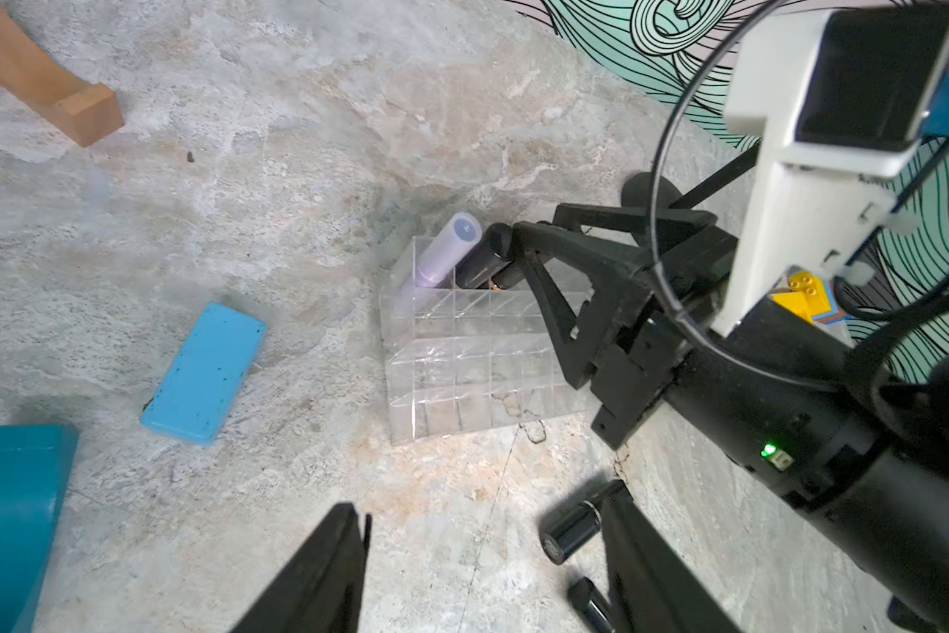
(1) If the light blue block at x=187, y=407 got shoved away from the pale lavender tube, would it move to the right from the camera's view?
Solution: No
(2) Mirror the photo across its vertical centre line. From the light blue block at x=187, y=407, which way is the pale lavender tube now, left or right?
Solution: Left
(3) A curtain is lowered over the photo from its top edge. Which of the pale lavender tube or the light blue block at x=187, y=407 gets covered first?
Solution: The pale lavender tube
